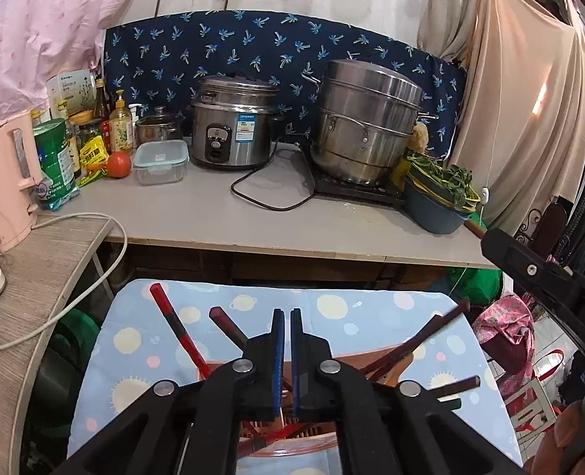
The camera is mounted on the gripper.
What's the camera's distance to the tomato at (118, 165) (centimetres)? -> Somewhere near 55.3 cm.
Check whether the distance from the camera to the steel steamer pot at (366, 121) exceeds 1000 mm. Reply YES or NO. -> NO
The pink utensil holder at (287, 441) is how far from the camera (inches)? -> Close to 5.0 in.
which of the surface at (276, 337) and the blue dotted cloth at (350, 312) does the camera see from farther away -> The blue dotted cloth at (350, 312), I'd say.
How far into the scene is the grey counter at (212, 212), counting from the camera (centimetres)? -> About 51.9 cm from the camera.
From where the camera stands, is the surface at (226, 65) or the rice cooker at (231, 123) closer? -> The rice cooker at (231, 123).
